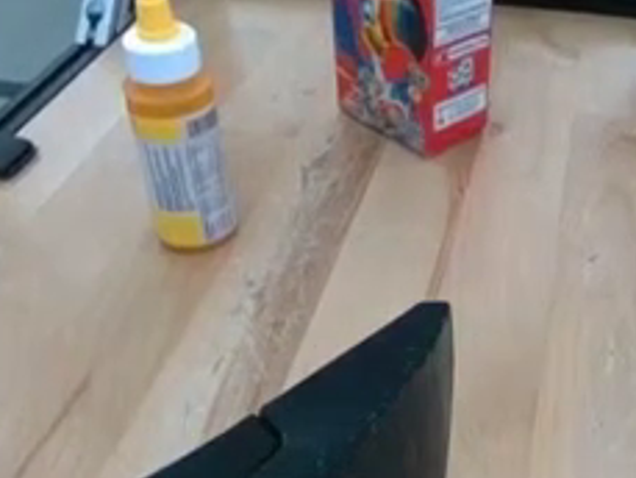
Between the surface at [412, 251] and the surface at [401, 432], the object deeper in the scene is the surface at [412, 251].
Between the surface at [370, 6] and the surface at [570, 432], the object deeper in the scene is the surface at [370, 6].
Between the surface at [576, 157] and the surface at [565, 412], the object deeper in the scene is the surface at [576, 157].
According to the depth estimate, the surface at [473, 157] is 45.2 centimeters from the camera.
